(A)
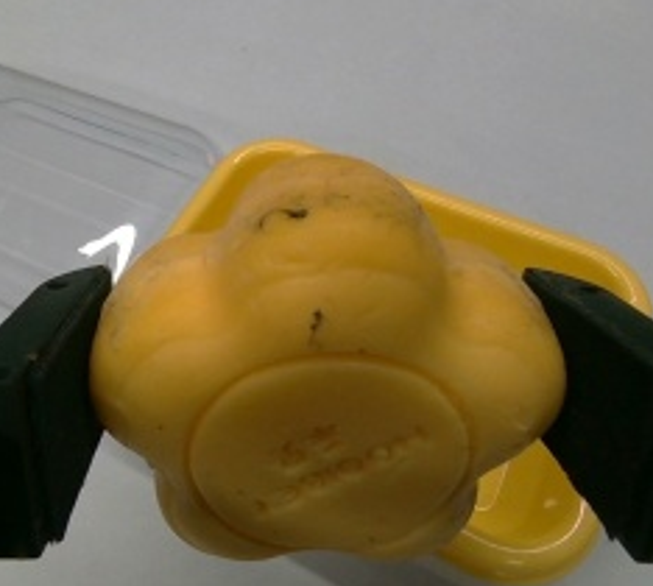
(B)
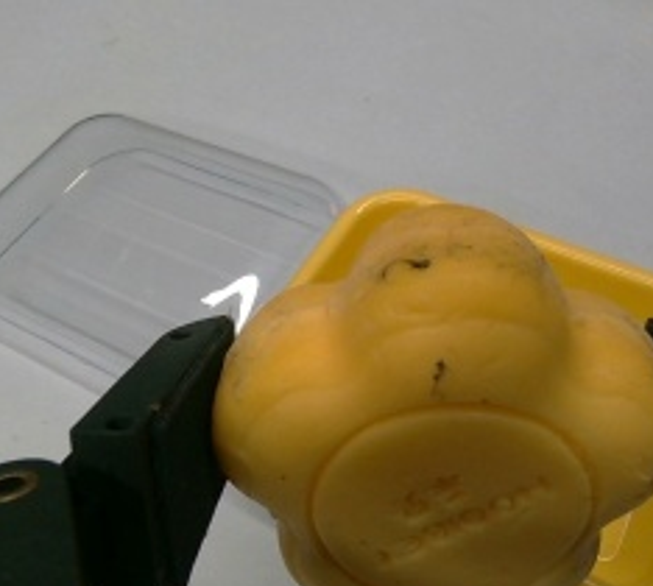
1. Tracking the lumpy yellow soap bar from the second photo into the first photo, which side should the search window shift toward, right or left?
left
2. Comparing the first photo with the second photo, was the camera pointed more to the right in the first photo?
yes
